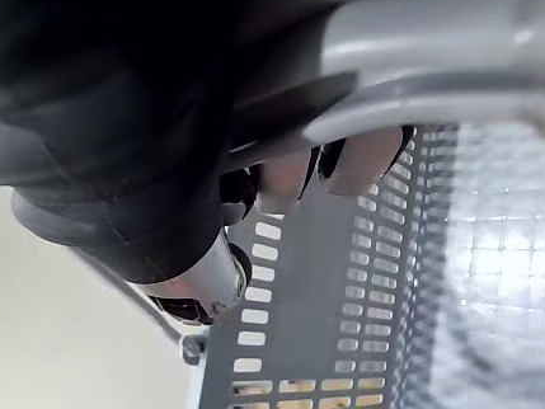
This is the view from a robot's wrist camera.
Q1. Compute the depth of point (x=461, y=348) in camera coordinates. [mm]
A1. About 286mm

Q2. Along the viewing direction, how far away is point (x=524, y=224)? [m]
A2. About 0.286m

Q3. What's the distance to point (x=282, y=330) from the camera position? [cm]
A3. About 24.2cm

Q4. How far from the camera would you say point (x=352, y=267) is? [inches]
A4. About 11.2in

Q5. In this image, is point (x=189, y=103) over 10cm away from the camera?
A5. No

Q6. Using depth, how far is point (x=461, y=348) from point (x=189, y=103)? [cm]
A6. About 29.3cm

